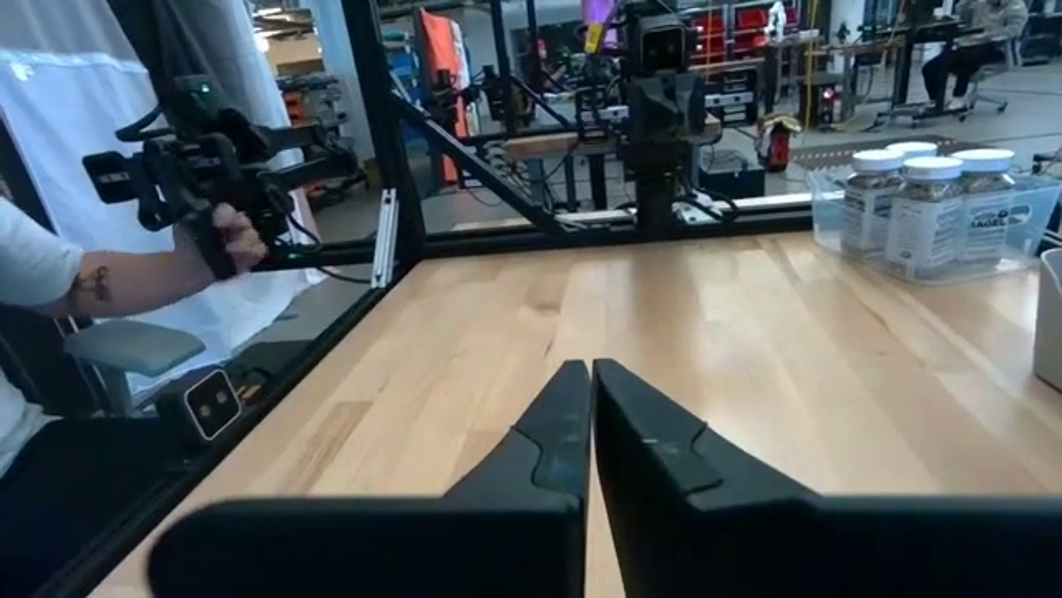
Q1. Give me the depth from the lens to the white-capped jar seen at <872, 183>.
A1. roughly 54.9 cm

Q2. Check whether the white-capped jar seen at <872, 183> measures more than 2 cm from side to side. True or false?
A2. true

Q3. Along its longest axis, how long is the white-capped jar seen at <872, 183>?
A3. roughly 11.1 cm

